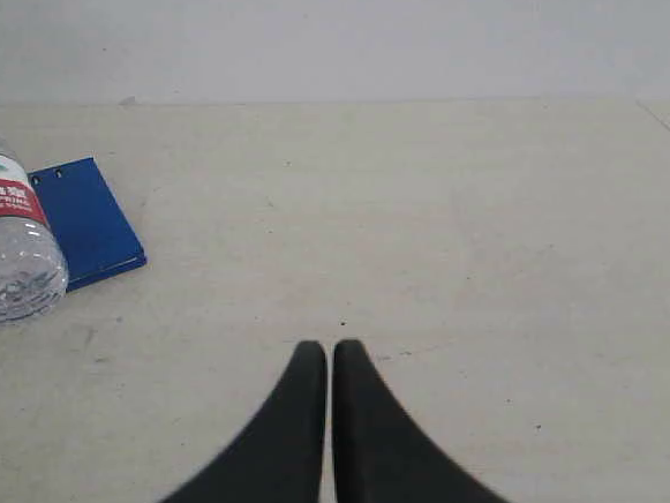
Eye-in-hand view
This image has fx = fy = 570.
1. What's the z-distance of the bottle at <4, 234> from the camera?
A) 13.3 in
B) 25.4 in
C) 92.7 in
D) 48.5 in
A) 13.3 in
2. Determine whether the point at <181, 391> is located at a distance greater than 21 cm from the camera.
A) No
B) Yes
B) Yes
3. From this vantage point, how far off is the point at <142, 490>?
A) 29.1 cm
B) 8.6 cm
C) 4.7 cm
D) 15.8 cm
A) 29.1 cm
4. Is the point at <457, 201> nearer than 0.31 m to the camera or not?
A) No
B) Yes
A) No
